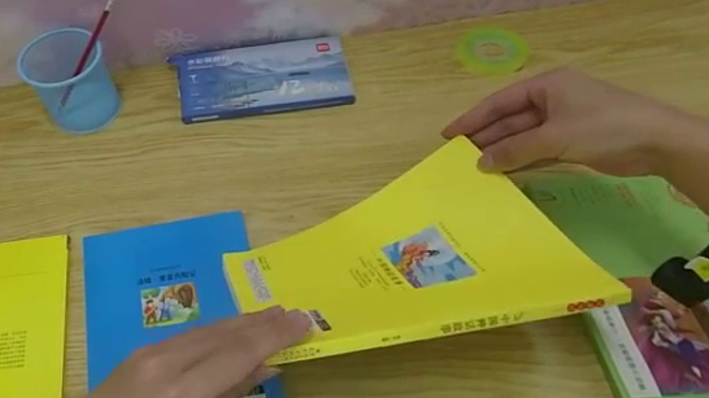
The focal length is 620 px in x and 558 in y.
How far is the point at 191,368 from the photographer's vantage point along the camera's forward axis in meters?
0.359

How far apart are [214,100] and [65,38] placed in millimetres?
184

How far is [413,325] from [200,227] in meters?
0.235

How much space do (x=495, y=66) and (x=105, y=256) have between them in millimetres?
450

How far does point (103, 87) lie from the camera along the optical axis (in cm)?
64.6

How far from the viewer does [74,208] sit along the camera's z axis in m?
0.588

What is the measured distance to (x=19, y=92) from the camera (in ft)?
2.195

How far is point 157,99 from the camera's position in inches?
26.02

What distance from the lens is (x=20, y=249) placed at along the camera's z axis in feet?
1.832

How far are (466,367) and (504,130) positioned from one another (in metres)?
0.203

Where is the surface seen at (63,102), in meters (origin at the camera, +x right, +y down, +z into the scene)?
(-0.309, -0.111, 0.620)

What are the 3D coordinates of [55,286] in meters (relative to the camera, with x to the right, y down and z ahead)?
(-0.268, 0.094, 0.541)

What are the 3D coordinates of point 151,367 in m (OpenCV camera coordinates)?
(-0.115, 0.109, 0.362)

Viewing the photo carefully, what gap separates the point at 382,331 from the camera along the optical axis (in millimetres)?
426

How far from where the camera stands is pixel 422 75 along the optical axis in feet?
2.266

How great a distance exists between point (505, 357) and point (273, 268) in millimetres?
185

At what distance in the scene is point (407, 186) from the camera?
55.4 cm

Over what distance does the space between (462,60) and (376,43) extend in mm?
92
